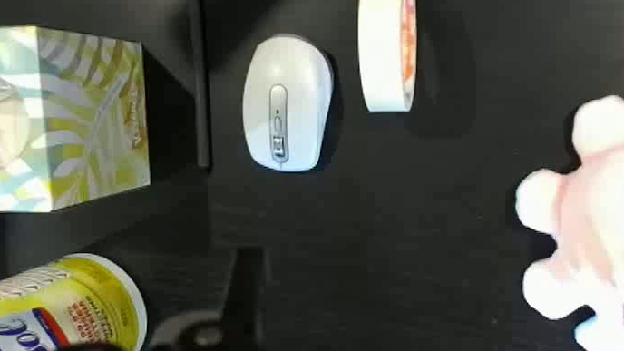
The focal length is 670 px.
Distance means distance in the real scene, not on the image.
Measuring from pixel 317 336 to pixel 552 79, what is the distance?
10.19 inches

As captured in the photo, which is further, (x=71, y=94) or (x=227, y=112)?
(x=227, y=112)

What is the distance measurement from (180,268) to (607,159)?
0.33m

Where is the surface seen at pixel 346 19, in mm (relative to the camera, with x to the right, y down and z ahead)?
(25, -112, 486)

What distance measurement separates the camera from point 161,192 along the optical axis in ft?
1.77

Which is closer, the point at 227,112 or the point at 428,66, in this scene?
the point at 428,66

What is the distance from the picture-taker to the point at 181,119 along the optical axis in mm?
527

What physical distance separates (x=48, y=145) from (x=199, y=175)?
0.14 m

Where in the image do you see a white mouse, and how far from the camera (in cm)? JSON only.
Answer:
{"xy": [287, 102], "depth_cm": 46.9}

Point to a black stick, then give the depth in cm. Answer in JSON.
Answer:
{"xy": [199, 65], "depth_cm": 51.5}

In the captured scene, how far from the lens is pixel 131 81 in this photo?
1.665ft

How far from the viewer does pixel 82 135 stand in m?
0.44

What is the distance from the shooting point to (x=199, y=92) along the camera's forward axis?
517mm

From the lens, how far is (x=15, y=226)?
580 millimetres

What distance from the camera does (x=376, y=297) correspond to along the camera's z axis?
50.4 centimetres

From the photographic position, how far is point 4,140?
427 mm

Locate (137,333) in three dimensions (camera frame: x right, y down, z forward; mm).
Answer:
(-140, 127, 533)

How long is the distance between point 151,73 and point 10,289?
7.54 inches

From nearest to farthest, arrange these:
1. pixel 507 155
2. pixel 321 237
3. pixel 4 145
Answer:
pixel 4 145
pixel 507 155
pixel 321 237
